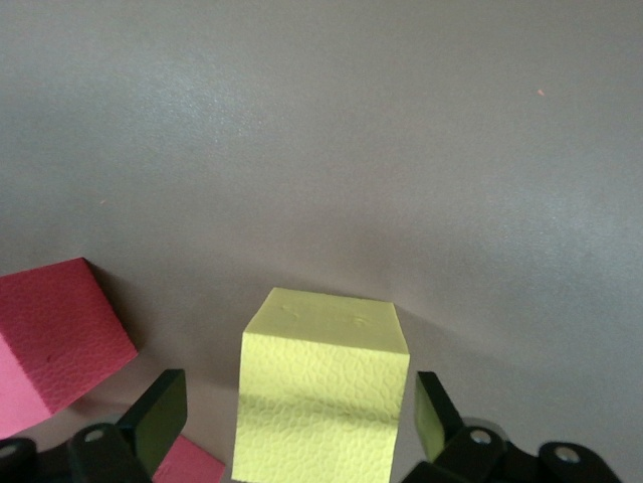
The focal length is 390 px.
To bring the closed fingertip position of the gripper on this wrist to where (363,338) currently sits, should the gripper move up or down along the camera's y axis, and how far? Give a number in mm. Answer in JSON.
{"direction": "up", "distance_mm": 28}

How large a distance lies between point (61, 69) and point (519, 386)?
279mm

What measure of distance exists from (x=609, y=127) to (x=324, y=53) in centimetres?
13.6

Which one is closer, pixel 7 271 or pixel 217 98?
pixel 217 98

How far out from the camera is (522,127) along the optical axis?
18.0 centimetres

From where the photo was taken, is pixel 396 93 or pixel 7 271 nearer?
pixel 396 93

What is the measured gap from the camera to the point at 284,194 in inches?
7.56

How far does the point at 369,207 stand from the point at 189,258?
9.5 centimetres

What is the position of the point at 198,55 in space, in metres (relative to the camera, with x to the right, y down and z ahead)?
(-0.060, -0.091, 0.184)

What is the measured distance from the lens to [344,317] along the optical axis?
16.6 centimetres

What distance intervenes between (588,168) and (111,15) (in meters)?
0.237

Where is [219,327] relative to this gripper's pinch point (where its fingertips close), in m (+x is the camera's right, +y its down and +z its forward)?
(-0.045, -0.019, 0.041)

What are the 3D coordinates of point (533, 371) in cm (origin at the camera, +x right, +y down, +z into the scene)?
(10.7, 6.4, 19.7)

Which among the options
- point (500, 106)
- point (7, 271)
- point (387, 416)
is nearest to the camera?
point (387, 416)

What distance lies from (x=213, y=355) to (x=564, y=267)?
7.23 inches

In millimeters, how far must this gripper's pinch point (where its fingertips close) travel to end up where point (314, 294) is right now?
49

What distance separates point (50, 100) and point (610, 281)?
0.290 metres

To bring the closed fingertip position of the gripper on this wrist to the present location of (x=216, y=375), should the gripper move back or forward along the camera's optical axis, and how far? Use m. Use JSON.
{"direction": "forward", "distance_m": 0.045}

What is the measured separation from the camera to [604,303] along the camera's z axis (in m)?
0.189

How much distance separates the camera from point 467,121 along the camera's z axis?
0.595 ft

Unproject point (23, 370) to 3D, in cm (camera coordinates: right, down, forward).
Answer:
(-11.7, 4.8, 14.9)

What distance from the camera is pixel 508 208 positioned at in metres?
0.186

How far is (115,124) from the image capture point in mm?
192

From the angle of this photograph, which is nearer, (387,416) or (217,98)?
(387,416)

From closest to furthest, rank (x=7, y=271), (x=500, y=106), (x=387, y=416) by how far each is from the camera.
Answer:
(x=387, y=416)
(x=500, y=106)
(x=7, y=271)

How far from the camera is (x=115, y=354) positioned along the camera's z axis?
194 millimetres

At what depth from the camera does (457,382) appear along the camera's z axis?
20.1cm
